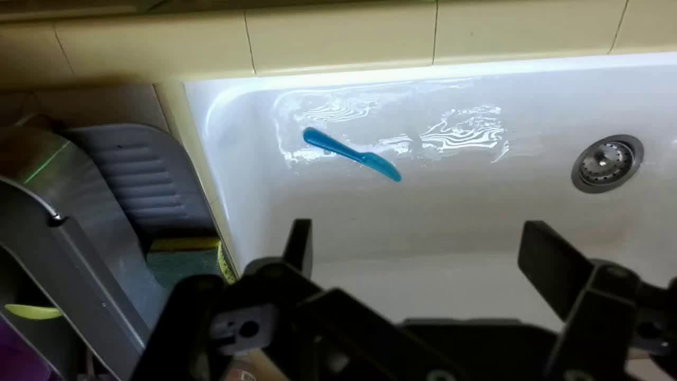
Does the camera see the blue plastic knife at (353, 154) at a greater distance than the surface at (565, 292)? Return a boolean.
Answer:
true
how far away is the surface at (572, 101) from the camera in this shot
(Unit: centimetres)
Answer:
55.7 cm
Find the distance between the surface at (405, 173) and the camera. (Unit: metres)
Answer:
0.622 m
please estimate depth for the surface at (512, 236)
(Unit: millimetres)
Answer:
703 mm
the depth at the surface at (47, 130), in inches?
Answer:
13.5 in
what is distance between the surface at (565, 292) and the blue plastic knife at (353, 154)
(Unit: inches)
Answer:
18.9 in
